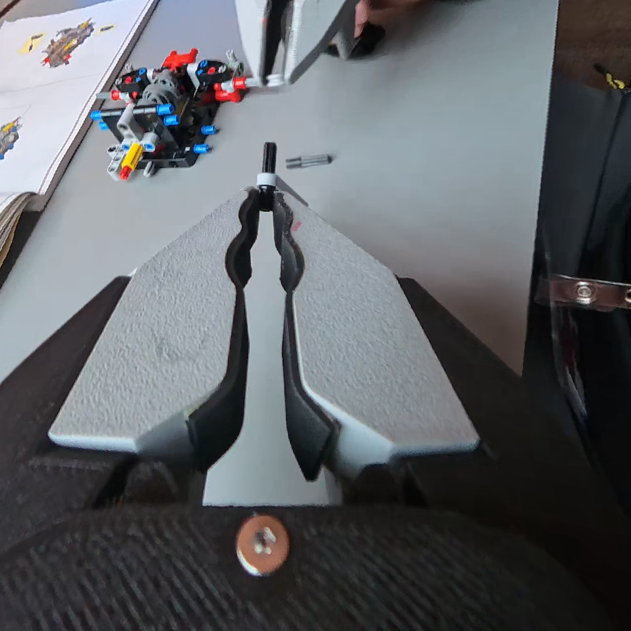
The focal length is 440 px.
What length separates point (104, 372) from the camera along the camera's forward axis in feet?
0.242

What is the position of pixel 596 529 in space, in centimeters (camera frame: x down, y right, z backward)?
(2.5, 3.4, -6.5)

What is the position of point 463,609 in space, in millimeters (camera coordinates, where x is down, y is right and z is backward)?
(29, 14, -53)

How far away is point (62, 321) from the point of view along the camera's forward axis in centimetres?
21.9

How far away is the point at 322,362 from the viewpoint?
8.0cm

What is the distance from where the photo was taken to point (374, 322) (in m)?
0.088

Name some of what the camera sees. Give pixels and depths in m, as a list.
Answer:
- part-built model (166, 118): 0.228 m
- dark axle (307, 160): 0.228 m
- grey table (425, 166): 0.216 m
- short black axle (268, 158): 0.142 m

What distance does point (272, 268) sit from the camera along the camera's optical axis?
208mm

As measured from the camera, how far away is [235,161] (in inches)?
9.63

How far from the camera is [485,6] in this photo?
0.851ft

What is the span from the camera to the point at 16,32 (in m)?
0.391

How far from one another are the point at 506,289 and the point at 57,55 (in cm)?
42.0
